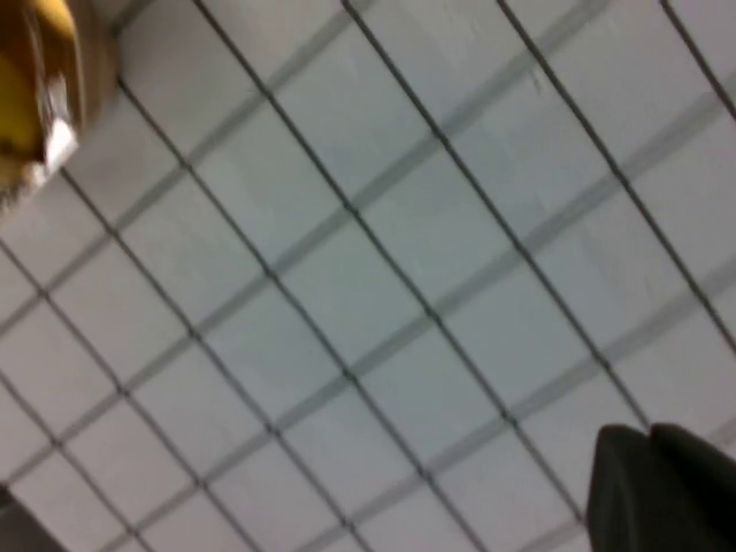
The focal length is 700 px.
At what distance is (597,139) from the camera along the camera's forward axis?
34.5cm

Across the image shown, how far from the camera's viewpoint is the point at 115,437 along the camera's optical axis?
1.403ft

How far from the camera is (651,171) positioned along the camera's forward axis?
34.5cm

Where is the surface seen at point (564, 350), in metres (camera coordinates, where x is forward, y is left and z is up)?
(0.376, -0.106, -0.032)

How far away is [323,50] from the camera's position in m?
0.350

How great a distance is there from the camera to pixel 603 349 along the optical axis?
14.64 inches

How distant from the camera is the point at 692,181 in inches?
13.55

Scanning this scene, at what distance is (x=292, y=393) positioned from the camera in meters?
0.407

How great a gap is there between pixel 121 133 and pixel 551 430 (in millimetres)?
285

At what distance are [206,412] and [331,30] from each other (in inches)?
8.94

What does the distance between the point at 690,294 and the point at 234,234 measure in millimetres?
241

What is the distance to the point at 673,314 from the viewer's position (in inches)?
14.31

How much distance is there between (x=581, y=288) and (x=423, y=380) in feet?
0.326

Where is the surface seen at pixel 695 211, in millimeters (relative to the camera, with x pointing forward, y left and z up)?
(348, -163, 40)

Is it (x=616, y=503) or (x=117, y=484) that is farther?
(x=117, y=484)

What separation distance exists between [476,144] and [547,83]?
4.4 centimetres

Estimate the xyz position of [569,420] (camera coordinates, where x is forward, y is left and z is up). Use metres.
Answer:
(0.388, -0.113, -0.072)

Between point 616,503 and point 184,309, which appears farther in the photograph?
point 184,309

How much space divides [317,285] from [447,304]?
0.237 ft

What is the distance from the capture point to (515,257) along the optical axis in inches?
14.41

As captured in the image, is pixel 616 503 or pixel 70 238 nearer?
pixel 616 503
